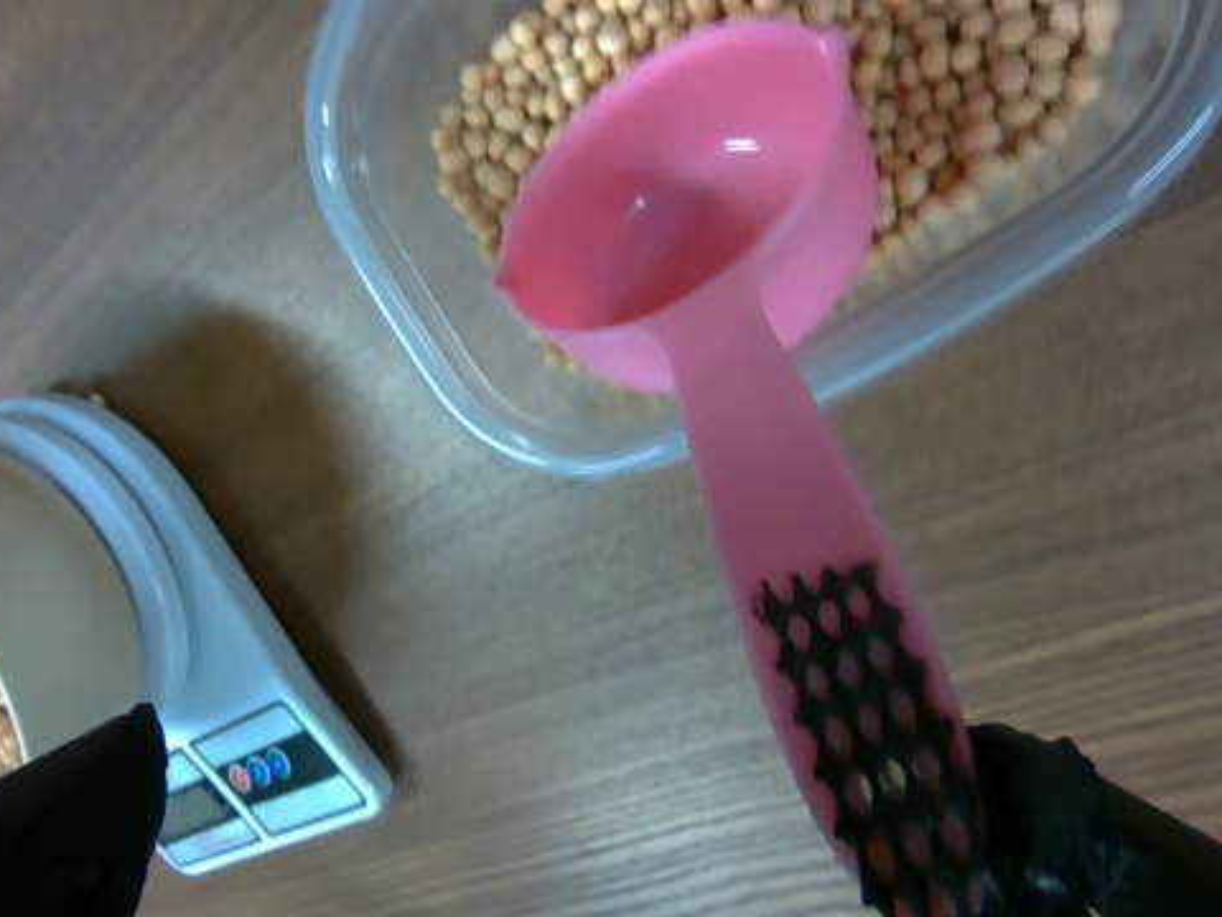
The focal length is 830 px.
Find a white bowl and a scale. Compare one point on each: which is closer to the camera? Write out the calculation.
White bowl: at (3, 543), depth: about 25.4 cm
Scale: at (276, 775), depth: about 33.5 cm
Comparison: 25.4 < 33.5
Closer: white bowl
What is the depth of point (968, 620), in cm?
22.6
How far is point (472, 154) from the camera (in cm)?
20.0
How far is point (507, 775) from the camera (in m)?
0.310
